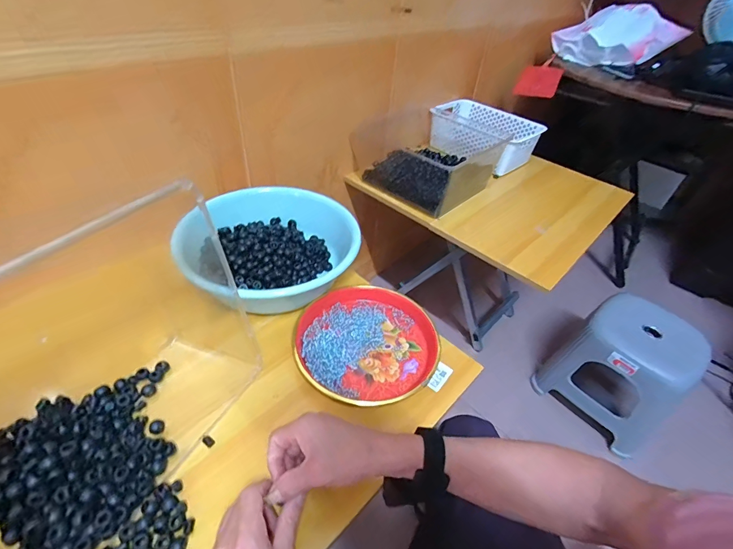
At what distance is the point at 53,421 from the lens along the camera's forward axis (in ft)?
1.34

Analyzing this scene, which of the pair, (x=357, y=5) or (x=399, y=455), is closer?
(x=399, y=455)

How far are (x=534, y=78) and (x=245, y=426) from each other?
1160 mm

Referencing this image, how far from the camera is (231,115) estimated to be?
2.207 feet

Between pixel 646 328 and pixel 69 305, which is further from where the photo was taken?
pixel 646 328

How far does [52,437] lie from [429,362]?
46.5 centimetres

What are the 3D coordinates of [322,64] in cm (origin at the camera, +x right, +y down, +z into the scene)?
(-8.9, -42.9, 75.4)

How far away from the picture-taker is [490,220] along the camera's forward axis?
4.150 ft

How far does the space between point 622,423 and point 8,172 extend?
4.064 feet

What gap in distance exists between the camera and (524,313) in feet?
4.12

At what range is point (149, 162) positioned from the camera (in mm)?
632

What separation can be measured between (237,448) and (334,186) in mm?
682

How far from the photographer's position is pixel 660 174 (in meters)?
1.54

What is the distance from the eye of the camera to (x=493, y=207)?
1.23m

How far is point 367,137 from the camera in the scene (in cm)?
93.9

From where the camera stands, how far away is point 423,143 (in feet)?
3.60

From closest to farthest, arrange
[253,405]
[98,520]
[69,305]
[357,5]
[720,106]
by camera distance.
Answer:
1. [98,520]
2. [253,405]
3. [69,305]
4. [357,5]
5. [720,106]

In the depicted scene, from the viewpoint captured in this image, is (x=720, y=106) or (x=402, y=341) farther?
(x=720, y=106)

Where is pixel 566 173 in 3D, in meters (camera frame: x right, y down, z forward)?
(0.571, -0.286, 1.042)

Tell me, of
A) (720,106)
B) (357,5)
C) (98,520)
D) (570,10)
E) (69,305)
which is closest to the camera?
(98,520)

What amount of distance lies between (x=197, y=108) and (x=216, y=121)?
1.46 inches

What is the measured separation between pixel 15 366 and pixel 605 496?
724 mm

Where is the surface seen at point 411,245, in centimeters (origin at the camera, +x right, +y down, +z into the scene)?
(16.6, -10.6, 135.6)
